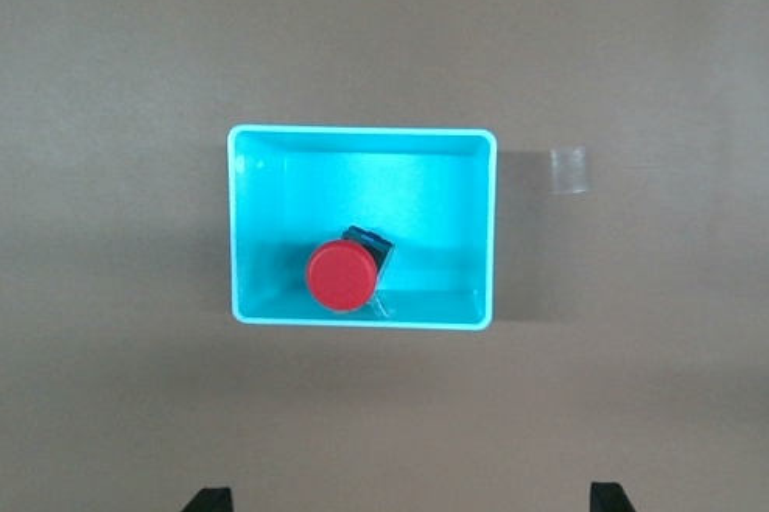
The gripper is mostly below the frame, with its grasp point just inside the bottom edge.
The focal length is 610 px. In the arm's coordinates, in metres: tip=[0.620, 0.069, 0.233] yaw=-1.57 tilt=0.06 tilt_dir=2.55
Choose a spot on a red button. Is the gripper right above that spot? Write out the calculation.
Red button: pixel (343, 273)
Where the gripper would land: (450, 313)
Gap right in the picture ≈ -0.054 m
Gap up in the picture ≈ 0.040 m
Picture right, in the arm's axes = (cos(yaw), sin(yaw)) = (cos(-1.57), sin(-1.57)) = (0.001, -1.000)
Picture up, in the arm's axes = (-sin(yaw), cos(yaw)) = (1.000, 0.001)
Move = gap right · picture right + gap up · picture up = -0.054 · (0.001, -1.000) + 0.040 · (1.000, 0.001) = (0.040, 0.054) m
Goal = tip + move = (0.620, 0.069) + (0.040, 0.054) = (0.660, 0.123) m
Length of the move = √(0.040² + 0.054²) = 0.067 m
Lined up (within 0.02 m)? 0.067 ≥ 0.02, so no
